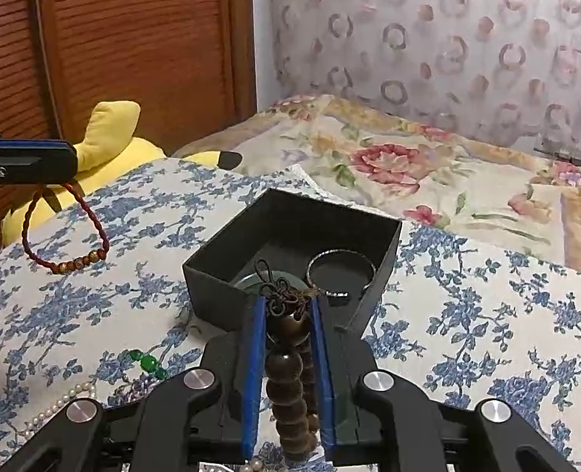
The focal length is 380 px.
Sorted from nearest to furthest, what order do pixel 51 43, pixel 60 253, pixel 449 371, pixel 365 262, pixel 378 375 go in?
1. pixel 378 375
2. pixel 449 371
3. pixel 365 262
4. pixel 60 253
5. pixel 51 43

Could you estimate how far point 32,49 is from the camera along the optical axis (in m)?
0.69

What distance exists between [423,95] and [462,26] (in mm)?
461

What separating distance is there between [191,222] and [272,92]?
2174 millimetres

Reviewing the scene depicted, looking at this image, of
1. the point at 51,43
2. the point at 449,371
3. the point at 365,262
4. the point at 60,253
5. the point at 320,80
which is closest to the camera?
the point at 449,371

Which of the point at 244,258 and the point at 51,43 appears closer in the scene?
the point at 244,258

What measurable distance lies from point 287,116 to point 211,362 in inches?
53.45

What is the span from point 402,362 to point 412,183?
858 millimetres

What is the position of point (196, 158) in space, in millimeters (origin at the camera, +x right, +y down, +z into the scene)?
(-206, -168, 803)

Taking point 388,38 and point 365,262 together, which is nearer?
point 365,262

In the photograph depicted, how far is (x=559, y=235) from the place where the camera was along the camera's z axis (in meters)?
0.82

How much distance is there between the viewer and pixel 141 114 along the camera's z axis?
105.7cm

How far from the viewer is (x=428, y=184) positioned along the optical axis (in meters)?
1.04

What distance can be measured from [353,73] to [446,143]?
40.90 inches

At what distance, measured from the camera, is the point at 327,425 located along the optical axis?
73 mm

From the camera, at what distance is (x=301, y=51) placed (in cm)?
213.9

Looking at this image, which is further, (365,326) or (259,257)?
(259,257)

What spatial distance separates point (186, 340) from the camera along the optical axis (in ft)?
0.93

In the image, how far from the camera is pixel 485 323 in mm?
286

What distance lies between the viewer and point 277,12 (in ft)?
6.76

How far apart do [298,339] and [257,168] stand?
95.2 cm

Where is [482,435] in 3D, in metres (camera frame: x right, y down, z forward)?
(0.038, 0.040, 0.062)

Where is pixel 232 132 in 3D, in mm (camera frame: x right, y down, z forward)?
(-194, -343, 1234)
